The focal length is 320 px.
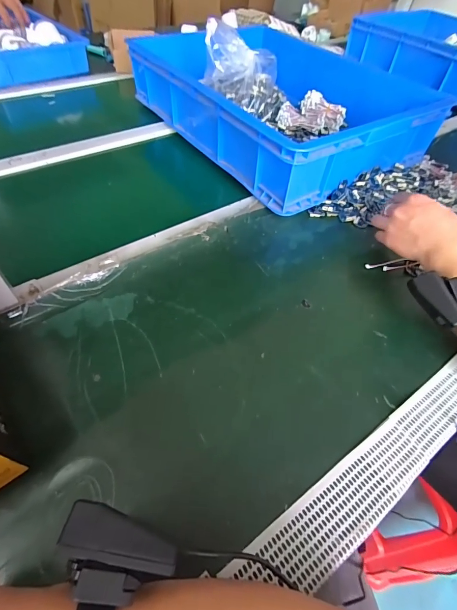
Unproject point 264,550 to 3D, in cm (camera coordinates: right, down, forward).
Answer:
(3.0, 20.5, 26.4)

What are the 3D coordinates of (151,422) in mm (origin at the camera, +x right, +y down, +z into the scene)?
(-78, 119, 321)

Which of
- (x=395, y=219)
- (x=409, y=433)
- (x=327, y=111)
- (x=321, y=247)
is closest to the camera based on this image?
(x=409, y=433)

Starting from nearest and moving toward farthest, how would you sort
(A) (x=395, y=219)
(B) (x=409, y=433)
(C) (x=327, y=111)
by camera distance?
(B) (x=409, y=433) → (A) (x=395, y=219) → (C) (x=327, y=111)

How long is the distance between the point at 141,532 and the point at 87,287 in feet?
0.992

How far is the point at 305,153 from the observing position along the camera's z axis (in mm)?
462

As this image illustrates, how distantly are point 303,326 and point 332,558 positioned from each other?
0.236m

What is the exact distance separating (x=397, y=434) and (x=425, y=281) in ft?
0.584

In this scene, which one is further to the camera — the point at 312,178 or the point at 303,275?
the point at 312,178

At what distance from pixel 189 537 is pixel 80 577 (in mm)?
114

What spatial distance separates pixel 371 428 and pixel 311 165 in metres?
0.402

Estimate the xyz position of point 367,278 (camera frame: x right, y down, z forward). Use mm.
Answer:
(215, -41, 491)

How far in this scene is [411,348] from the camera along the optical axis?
0.403m

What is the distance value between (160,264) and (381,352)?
12.49 inches

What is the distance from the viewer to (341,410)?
34.6 cm

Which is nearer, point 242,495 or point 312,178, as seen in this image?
point 242,495

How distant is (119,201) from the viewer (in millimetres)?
947

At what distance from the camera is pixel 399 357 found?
0.392 m

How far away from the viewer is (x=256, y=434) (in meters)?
0.326

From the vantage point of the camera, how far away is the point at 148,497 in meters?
0.282

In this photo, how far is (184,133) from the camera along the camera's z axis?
0.702m

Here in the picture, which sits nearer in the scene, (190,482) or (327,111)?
(190,482)

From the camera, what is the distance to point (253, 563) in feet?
0.849
